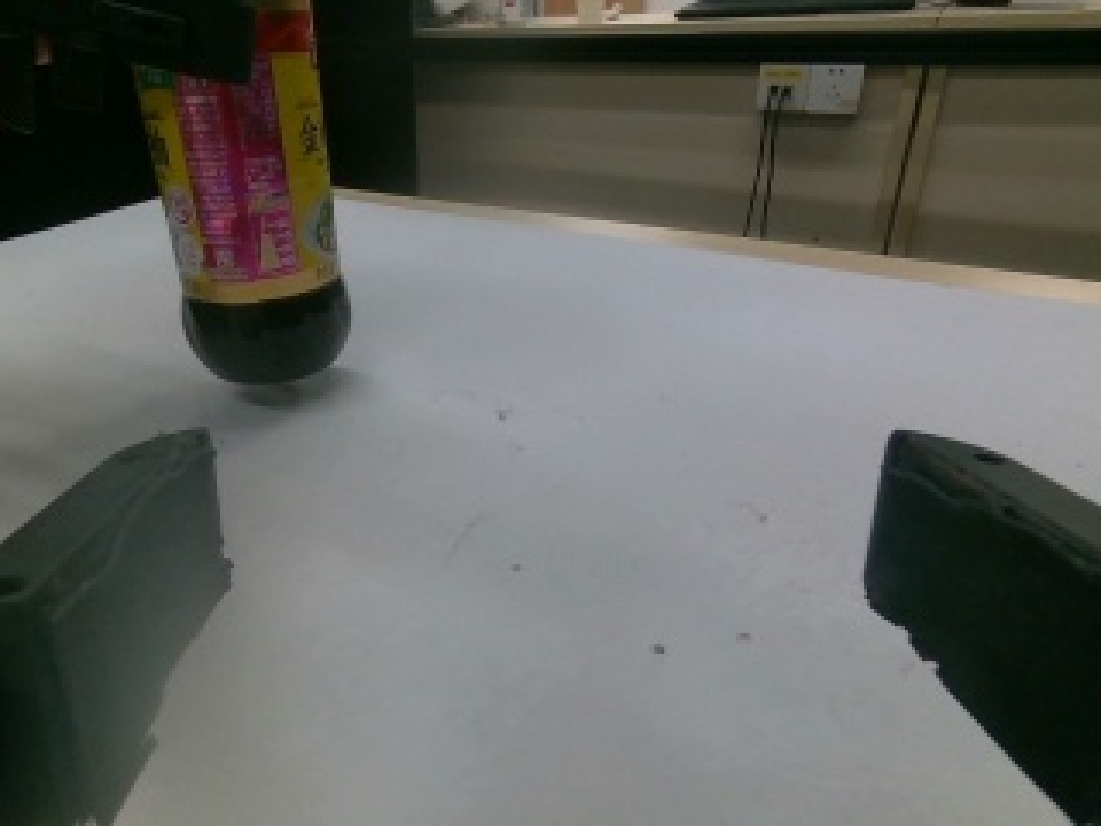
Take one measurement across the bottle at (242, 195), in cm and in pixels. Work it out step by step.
Real size: about 5.8 cm
Edge pixels: (165, 206), (328, 184)
Apparent size = sqrt((328 - 165)^2 + (206 - 184)^2) = 164 px
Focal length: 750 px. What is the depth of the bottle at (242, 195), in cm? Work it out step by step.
Depth = focal length * real size / apparent size = 750 * 5.8 / 164 = 26.5 cm
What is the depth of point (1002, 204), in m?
1.253
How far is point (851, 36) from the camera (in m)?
1.239
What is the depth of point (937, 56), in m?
1.193
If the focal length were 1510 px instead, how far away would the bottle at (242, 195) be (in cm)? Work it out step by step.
Depth = focal length * real size / apparent size = 1510 * 5.8 / 164 = 53.4 cm
